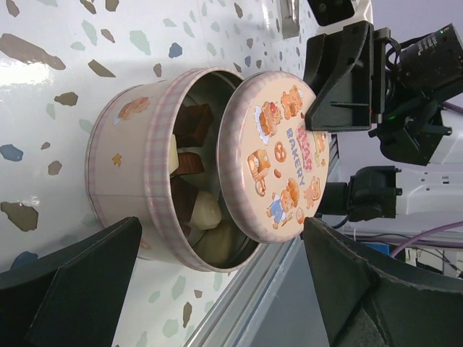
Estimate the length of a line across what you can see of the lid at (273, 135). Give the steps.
Physical span: about 12.2 cm
Edge pixels: (273, 72), (273, 242)
Apparent span = 242 - 72 = 170 px
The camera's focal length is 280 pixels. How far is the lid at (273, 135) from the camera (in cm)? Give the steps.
Depth = focal length * physical span / apparent span = 280 * 12.2 / 170 = 20.1 cm
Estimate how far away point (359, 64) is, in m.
0.261
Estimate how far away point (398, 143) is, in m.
0.353
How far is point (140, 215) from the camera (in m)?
0.148
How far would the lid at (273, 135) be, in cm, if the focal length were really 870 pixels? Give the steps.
Depth = focal length * physical span / apparent span = 870 * 12.2 / 170 = 62.4 cm
